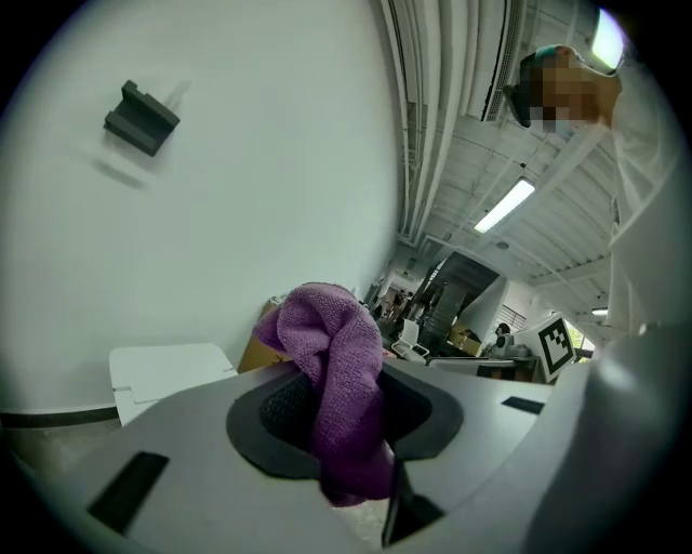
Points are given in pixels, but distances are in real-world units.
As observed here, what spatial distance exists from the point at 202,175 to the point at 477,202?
2.876 m

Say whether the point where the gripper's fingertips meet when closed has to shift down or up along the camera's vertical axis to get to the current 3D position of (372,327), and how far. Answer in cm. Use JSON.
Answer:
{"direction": "up", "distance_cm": 2.9}

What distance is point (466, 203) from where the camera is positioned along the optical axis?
198.3 centimetres

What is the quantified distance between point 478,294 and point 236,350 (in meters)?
4.570

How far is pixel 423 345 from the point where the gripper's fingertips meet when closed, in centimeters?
338.2

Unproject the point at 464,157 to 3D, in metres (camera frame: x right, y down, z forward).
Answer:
(1.407, -1.400, 1.367)

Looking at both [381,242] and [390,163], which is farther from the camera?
[381,242]

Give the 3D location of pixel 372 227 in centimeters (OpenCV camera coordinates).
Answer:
(35.4, -59.9, 185.7)

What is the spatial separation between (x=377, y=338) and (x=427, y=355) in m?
3.073

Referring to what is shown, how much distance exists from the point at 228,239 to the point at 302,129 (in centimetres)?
53.8

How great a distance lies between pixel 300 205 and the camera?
0.755 m

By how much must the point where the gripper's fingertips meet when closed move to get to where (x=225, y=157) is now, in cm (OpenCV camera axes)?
(-36.5, -42.4, 25.8)

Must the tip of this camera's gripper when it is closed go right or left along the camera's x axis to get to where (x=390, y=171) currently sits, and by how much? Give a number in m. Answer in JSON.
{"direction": "right", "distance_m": 0.521}

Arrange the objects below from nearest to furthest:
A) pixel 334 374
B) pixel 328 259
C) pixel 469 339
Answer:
pixel 334 374
pixel 328 259
pixel 469 339

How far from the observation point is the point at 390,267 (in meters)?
4.177

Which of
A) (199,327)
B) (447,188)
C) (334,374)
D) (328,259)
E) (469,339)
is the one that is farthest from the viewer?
(469,339)

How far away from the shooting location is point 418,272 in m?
4.134

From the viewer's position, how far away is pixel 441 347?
257.0 cm

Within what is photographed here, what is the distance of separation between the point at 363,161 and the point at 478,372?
132.4 centimetres

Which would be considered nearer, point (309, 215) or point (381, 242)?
point (309, 215)

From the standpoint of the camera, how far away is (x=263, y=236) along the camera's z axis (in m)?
0.653

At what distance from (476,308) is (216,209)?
15.616 ft

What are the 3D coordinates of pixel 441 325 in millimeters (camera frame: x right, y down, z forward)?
(1935, 907, 2842)

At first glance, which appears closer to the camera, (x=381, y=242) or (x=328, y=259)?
(x=328, y=259)

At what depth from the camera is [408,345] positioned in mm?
2357

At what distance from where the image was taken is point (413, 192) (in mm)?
2082

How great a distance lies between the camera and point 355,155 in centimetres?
92.0
